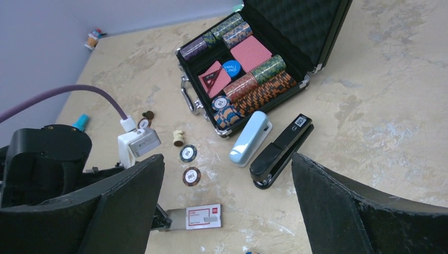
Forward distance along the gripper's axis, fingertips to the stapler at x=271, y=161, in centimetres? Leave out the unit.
13.2
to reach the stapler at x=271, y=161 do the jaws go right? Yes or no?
yes
